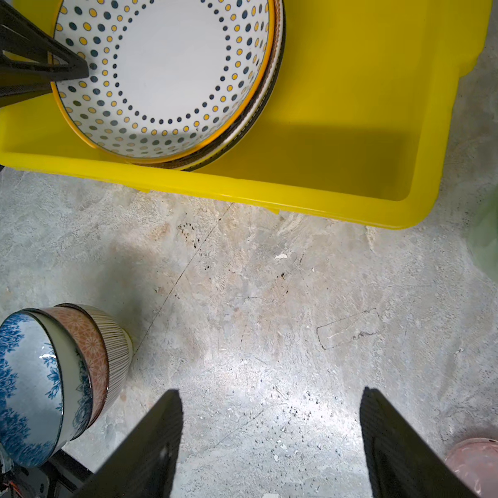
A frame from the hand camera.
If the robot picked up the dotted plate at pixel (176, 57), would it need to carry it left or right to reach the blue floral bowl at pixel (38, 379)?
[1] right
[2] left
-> [2]
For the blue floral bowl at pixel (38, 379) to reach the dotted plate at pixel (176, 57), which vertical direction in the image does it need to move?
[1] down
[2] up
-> [2]
